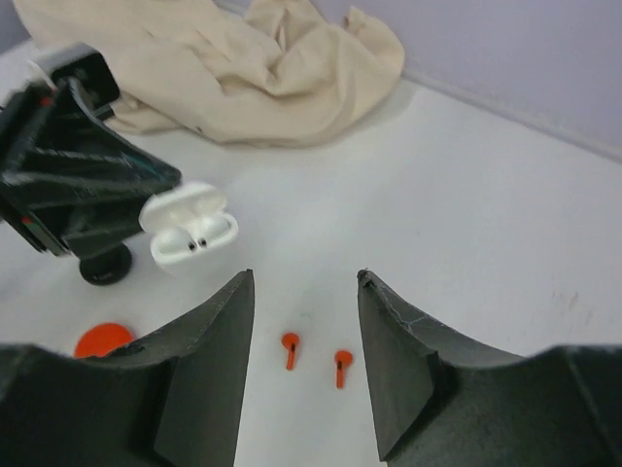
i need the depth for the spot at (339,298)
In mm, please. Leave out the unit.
376

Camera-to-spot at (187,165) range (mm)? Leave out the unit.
458

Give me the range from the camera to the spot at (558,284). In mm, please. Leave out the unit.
392

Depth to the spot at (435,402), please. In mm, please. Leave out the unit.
60

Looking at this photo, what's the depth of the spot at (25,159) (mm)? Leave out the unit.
191

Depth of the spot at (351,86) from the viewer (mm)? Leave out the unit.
460

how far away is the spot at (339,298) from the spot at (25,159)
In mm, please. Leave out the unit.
273

